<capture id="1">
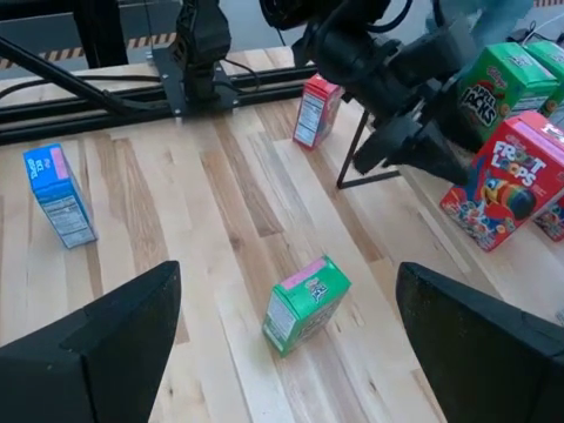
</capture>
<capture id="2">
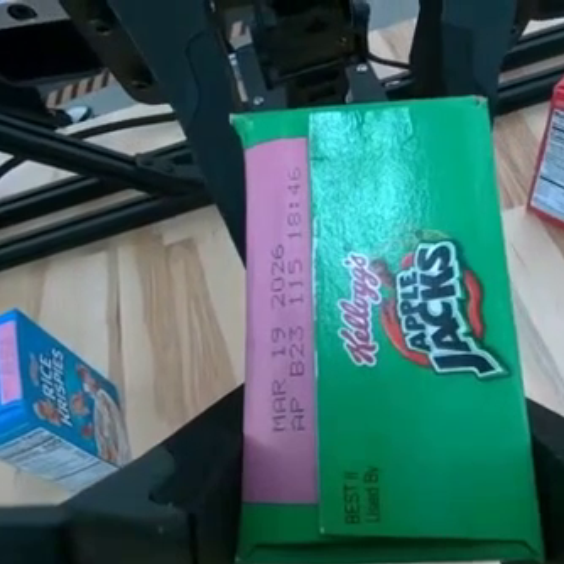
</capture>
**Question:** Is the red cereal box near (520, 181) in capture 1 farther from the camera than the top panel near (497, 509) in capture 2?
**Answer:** yes

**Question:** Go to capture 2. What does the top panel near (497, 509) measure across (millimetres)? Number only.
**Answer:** 29

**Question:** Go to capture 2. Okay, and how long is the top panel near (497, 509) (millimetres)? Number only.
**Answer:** 66

